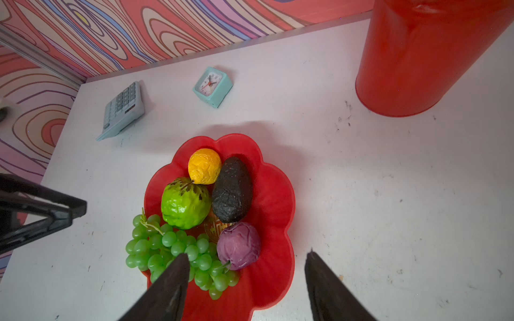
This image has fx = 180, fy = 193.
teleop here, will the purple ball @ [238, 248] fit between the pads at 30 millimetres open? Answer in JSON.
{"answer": false}

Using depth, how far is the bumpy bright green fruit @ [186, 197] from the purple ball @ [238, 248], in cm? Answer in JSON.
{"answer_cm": 9.5}

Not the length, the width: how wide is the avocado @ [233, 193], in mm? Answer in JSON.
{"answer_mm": 55}

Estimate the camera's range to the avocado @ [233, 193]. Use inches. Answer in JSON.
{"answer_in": 9.5}

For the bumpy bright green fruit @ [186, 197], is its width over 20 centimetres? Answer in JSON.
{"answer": false}

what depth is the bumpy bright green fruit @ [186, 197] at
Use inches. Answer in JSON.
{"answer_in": 9.8}

